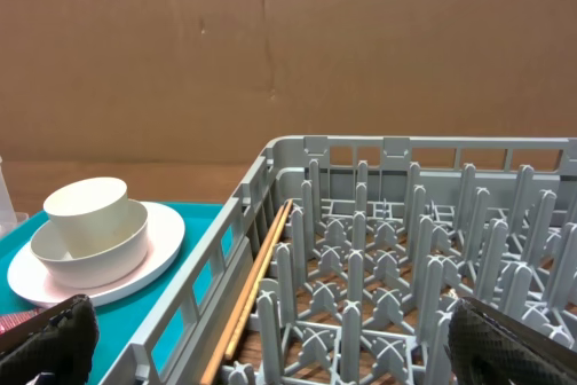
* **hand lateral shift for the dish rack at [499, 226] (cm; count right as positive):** 17
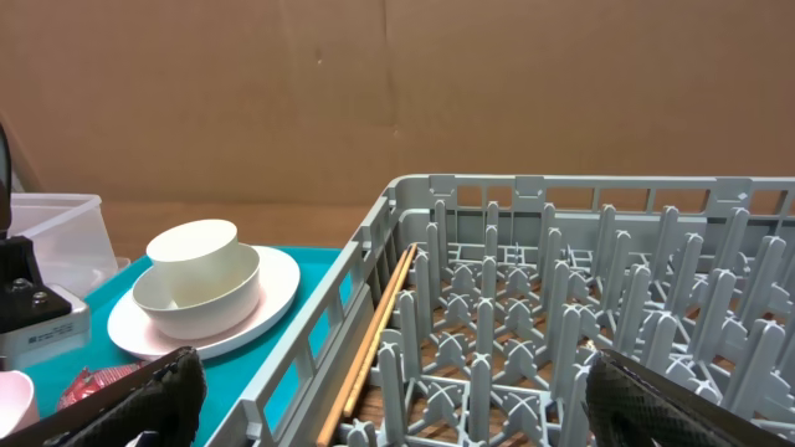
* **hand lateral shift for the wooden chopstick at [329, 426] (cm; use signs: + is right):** -4
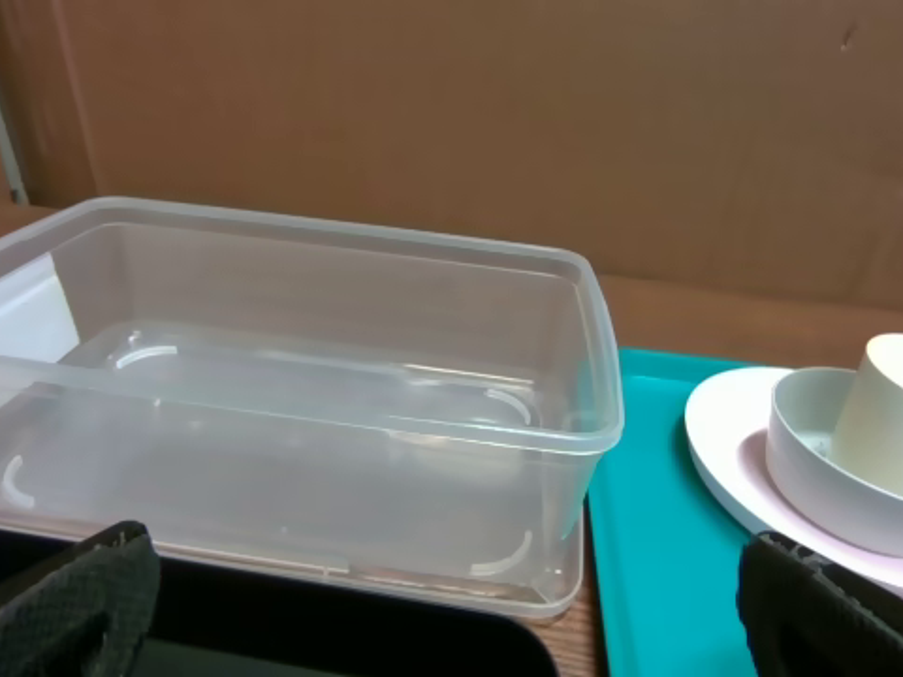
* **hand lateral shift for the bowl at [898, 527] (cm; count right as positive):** 22
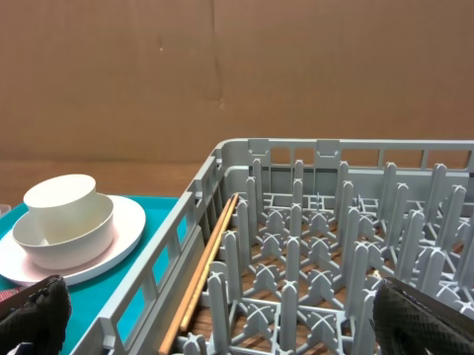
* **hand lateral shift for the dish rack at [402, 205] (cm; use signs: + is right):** 19
